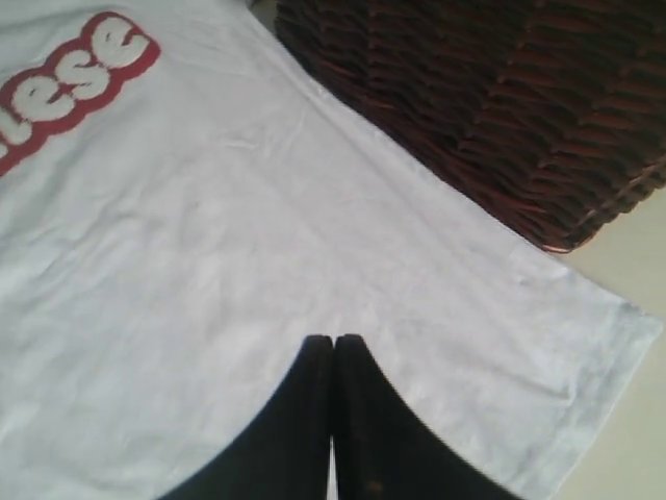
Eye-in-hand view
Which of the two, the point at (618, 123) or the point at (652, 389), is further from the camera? The point at (652, 389)
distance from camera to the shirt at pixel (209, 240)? 13.8in
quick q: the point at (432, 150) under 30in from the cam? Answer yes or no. Yes
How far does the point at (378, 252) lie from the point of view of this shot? 13.9in
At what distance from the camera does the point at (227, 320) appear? 13.0in
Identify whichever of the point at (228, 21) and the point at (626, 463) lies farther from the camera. The point at (228, 21)
